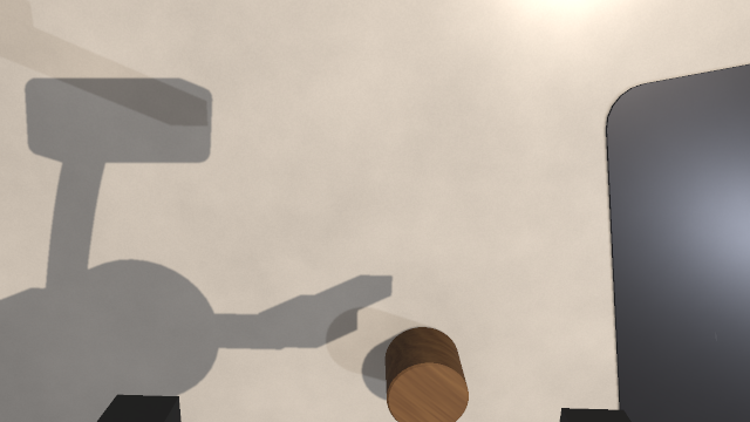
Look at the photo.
the cylinder lateral position vs fingertips (cm; positive means right)	2.2
the cylinder along-axis distance ahead of gripper (cm)	9.5
the spot at [427, 26] sideways distance from gripper (cm; count right as positive)	2.1
